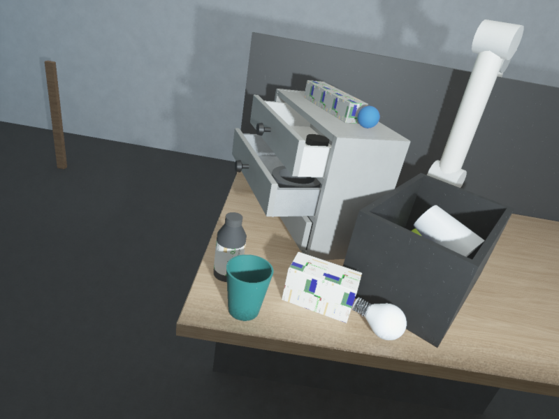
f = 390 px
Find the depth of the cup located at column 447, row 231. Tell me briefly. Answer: I'd estimate 69.5cm.
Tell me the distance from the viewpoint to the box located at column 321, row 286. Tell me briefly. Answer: Somewhere near 64.4cm.
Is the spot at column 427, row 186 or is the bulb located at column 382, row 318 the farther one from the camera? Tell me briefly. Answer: The spot at column 427, row 186 is farther.
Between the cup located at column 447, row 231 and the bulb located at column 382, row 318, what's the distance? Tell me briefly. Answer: It comes to 21.0cm.
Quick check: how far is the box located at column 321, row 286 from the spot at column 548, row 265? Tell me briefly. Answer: That's roughly 66.5cm.
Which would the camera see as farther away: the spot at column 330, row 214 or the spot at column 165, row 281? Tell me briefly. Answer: Looks like the spot at column 165, row 281.
